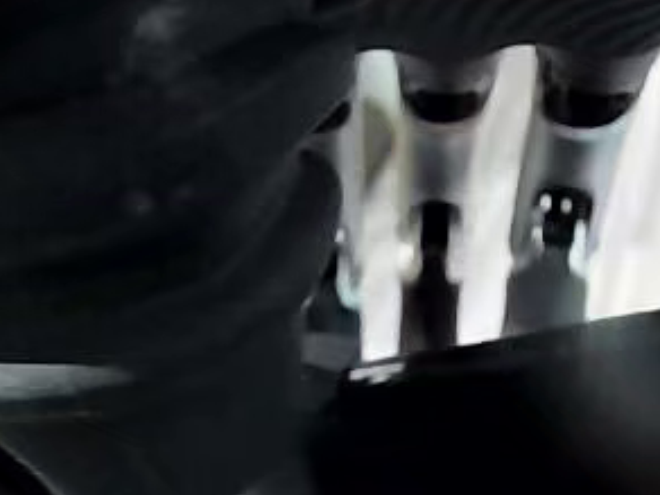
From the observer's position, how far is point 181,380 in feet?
0.217

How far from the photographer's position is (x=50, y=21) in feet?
0.149

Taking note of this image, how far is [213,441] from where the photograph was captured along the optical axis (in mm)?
73

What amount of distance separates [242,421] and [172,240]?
0.024m

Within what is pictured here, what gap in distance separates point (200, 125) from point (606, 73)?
0.251 ft

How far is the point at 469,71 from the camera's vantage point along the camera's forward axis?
134mm

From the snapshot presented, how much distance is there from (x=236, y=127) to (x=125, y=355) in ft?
0.077

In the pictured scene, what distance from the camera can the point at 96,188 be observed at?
5.3 centimetres

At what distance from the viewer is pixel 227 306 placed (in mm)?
64

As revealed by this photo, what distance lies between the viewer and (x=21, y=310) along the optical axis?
0.061 meters

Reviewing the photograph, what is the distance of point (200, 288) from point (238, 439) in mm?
22

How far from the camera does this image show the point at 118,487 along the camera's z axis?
0.236 feet

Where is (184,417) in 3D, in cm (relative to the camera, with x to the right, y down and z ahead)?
(-1.5, 1.8, 6.9)

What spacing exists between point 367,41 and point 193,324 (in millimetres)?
42

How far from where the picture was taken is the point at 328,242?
0.073 meters

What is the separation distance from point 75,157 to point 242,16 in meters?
0.016

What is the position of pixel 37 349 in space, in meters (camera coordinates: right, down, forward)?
(-0.027, 0.009, 0.063)

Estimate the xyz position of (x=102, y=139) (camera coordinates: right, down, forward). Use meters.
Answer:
(-0.017, -0.008, 0.052)
